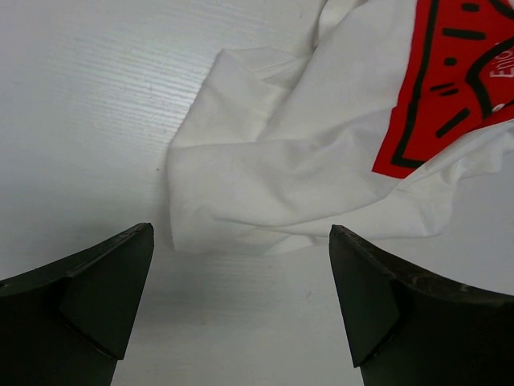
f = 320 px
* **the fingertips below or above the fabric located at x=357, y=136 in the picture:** below
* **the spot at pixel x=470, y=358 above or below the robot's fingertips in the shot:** below
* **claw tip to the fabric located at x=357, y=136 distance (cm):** 12.8
